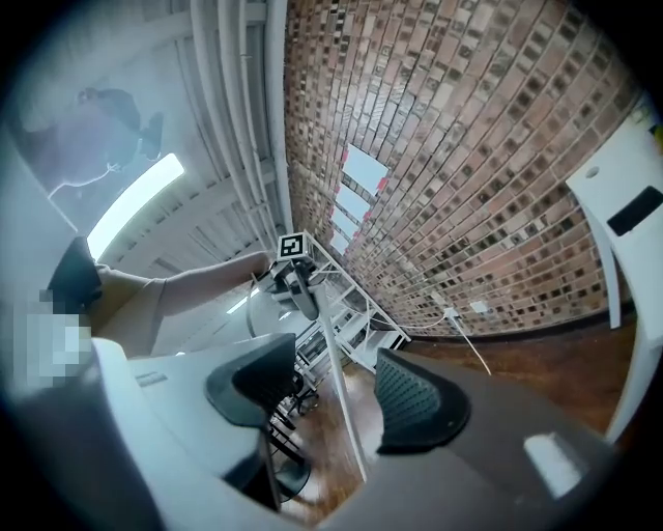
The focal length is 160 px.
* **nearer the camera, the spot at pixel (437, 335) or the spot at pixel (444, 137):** spot at pixel (444, 137)
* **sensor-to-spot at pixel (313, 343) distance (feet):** 15.8
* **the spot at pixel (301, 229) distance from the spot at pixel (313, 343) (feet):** 13.5
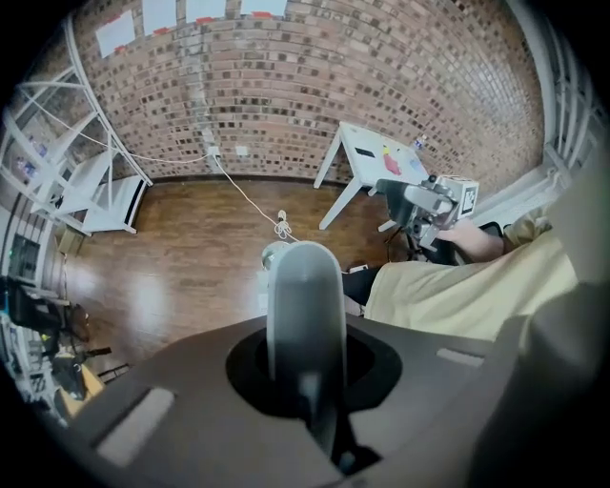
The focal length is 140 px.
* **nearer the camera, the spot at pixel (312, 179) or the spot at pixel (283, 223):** spot at pixel (283, 223)
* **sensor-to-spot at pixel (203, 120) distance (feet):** 2.3
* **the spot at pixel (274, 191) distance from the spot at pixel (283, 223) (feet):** 1.3
